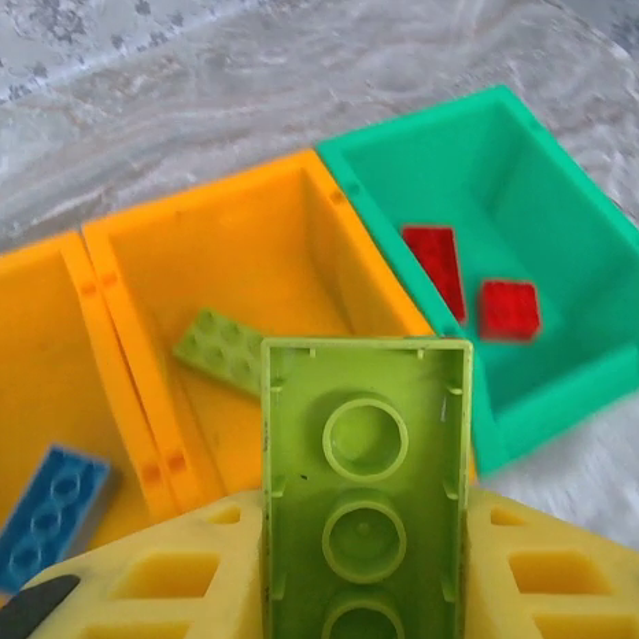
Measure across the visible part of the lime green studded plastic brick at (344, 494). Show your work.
Actual size ≈ 3.0 cm
Opposite edges: (265, 494), (465, 494)
Apparent size = 465 − 265 = 200 px
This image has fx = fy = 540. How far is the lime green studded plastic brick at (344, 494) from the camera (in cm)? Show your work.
Distance = focal length × actual size ÷ apparent size = 540 × 3.0 ÷ 200 = 8.1 cm
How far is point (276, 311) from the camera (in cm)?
31.7
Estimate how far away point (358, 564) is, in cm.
8.2
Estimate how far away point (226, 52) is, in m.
0.421
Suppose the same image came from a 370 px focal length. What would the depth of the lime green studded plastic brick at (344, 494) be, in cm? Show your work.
Distance = focal length × actual size ÷ apparent size = 370 × 3.0 ÷ 200 = 5.5 cm
